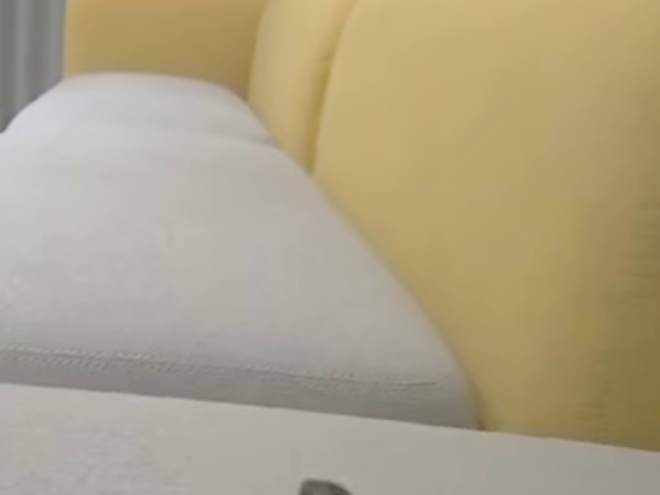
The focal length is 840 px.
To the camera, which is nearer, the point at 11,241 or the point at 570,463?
the point at 570,463

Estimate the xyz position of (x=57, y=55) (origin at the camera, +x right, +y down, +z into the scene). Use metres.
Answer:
(-1.142, -0.817, 3.656)

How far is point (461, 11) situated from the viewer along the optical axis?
39.56 inches

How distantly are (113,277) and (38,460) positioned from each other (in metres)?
0.361

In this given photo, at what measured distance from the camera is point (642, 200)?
0.614m

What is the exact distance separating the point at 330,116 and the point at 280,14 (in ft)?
2.808

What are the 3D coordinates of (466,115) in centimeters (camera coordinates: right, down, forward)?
(12.2, -11.9, 91.0)

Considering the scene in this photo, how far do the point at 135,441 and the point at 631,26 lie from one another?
45.8cm

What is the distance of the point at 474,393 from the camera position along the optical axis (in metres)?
0.728

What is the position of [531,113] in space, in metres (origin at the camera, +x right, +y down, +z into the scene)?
(0.153, -0.100, 0.772)

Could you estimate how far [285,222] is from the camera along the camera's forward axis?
0.986 meters

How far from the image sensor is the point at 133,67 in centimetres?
285.2

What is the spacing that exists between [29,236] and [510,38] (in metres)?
0.454

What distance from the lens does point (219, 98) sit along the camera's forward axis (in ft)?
7.703

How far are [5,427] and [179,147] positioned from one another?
1024 millimetres

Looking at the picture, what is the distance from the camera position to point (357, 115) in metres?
1.384

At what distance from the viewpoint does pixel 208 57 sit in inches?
112.46

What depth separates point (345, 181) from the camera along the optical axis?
53.47 inches

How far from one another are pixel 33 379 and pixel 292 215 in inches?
19.43

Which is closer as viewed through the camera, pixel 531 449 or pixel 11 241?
pixel 531 449
